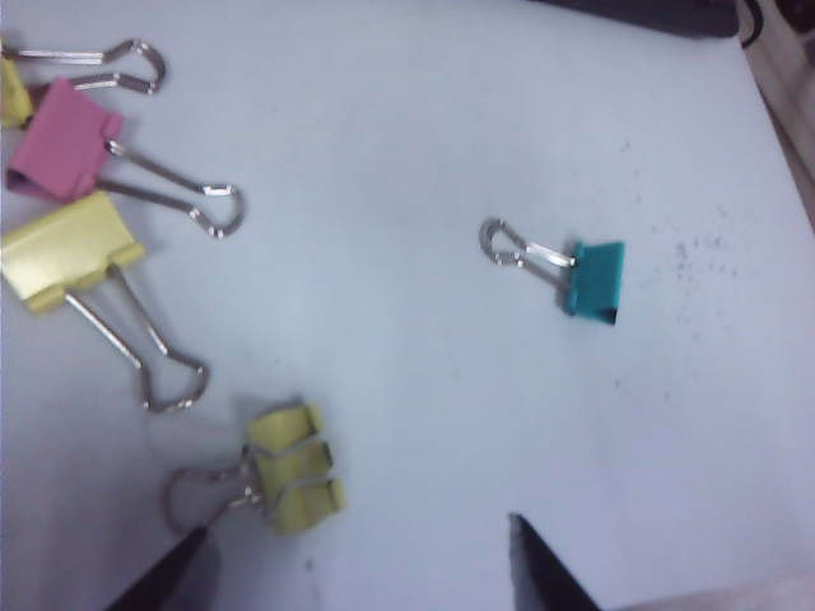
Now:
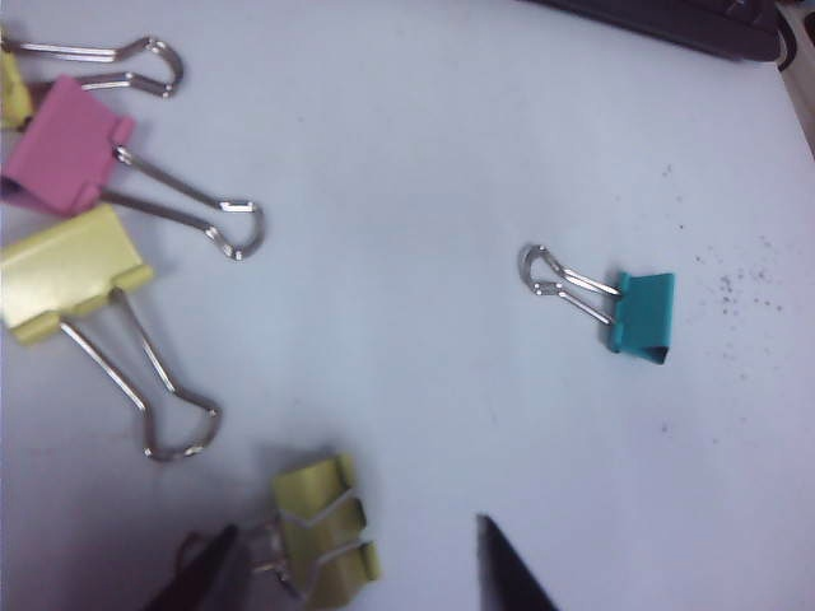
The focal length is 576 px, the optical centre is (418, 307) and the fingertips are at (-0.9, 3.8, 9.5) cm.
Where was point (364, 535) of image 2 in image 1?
[331, 473]
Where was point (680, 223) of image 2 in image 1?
[637, 196]
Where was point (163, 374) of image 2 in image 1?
[157, 338]
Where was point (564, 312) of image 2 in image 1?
[522, 279]
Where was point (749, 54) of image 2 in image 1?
[707, 31]
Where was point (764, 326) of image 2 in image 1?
[718, 290]
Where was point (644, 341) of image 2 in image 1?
[596, 304]
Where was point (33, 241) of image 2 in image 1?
[39, 224]
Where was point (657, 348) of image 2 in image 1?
[608, 310]
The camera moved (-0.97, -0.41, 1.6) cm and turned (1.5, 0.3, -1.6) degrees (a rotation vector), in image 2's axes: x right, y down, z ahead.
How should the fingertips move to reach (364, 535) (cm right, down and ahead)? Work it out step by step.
In image 1: (331, 473)
Lens distortion: small
With the camera's turn undone = (331, 473) rotated by (-1.5, -0.3, 1.6) degrees = (322, 487)
Parallax in y = 487 - 535 = -48 px
Pixels from centre = 487 - 307 = 180 px
Depth = (focal length * move down - pixels from centre * move ahead) / parallax = (576 * (-0.41) - 180 * 1.6) / (-48) = (-236.16 - 288) / (-48) = -524.16 / (-48) = 10.9 cm
Right of the camera = (x - centre x) * depth / focal length = (364 - 418) * 10.9 / 576 = -1.0 cm
Down from the camera = (y - centre y) * depth / focal length = (535 - 307) * 10.9 / 576 = 4.3 cm
From the fingertips = (right, down, depth) - fingertips = (-1.0, 4.3, 10.9) - (-0.9, 3.8, 9.5) = (-0.1, 0.5, 1.4) cm
Between the fingers? maybe
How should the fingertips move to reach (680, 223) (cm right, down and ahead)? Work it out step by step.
In image 1: (637, 196)
Lens distortion: small
With the camera's turn undone = (637, 196) rotated by (-1.5, -0.3, 1.6) degrees = (635, 218)
Parallax in x = 635 - 680 = -45 px
Pixels from centre = 635 - 418 = 217 px
Depth = (focal length * move right - pixels from centre * move ahead) / parallax = (576 * (-0.97) - 217 * 1.6) / (-45) = (-558.72 - 347.2) / (-45) = -905.92 / (-45) = 20.1 cm
Right of the camera = (x - centre x) * depth / focal length = (680 - 418) * 20.1 / 576 = 9.1 cm
Down from the camera = (y - centre y) * depth / focal length = (223 - 307) * 20.1 / 576 = -2.9 cm
From the fingertips = (right, down, depth) - fingertips = (9.1, -2.9, 20.1) - (-0.9, 3.8, 9.5) = (10.0, -6.7, 10.6) cm
Between the fingers? no
